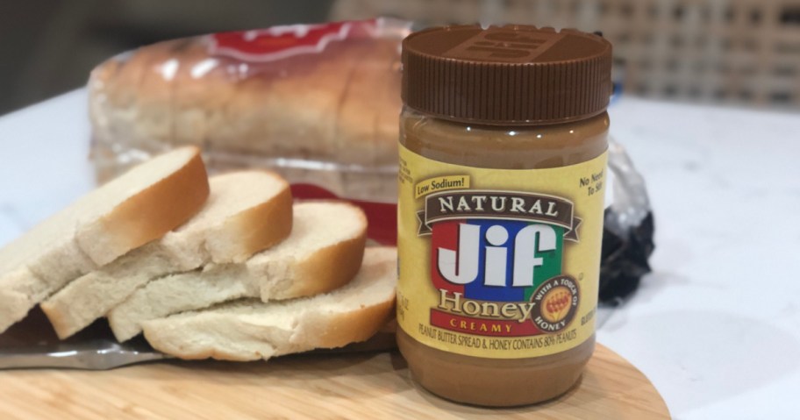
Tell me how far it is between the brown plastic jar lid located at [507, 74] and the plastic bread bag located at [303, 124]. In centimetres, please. I'd say 29.1 cm.
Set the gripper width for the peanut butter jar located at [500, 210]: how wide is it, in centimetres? About 7.8 cm, judging by the image.
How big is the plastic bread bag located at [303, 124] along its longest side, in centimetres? close to 33.3 cm
